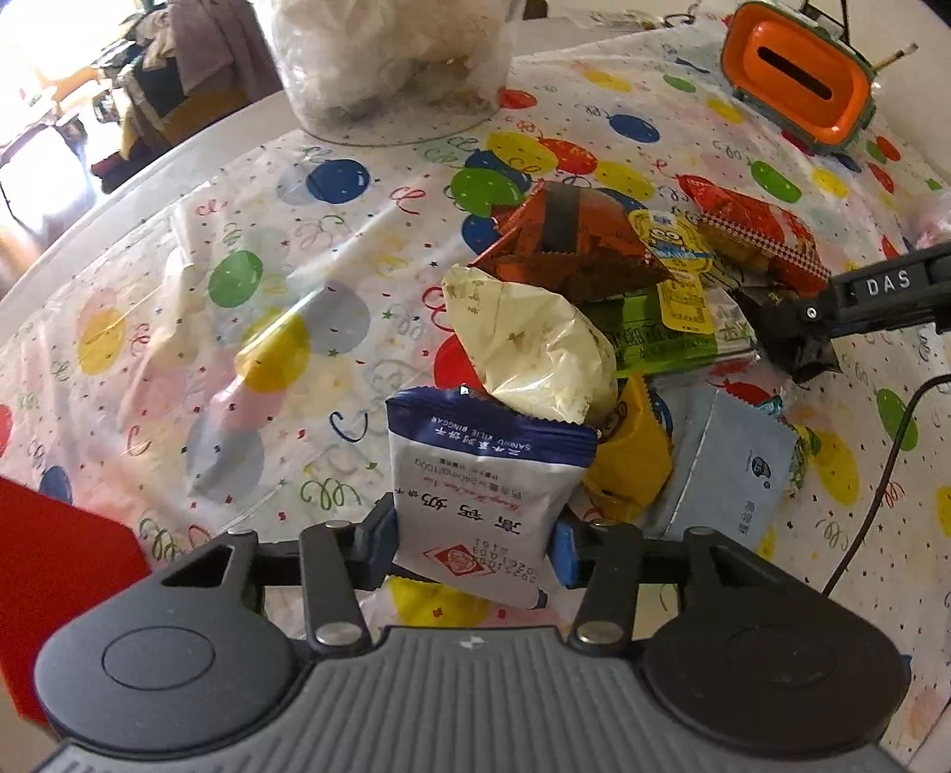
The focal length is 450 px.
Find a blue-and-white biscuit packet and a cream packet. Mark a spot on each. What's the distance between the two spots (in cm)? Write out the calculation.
Blue-and-white biscuit packet: at (481, 482), depth ≈ 12.3 cm
Cream packet: at (535, 351), depth ≈ 15.6 cm
Gap across the image ≈ 4.4 cm
Depth gap = 15.6 - 12.3 = 3.3 cm
Distance = sqrt(gap across the image^2 + depth gap^2) = sqrt(4.4^2 + 3.3^2) = 5.5 cm
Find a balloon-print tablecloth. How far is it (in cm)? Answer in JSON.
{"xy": [249, 310], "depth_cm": 22.1}
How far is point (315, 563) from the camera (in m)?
0.08
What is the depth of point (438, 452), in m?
0.12
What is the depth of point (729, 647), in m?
0.05
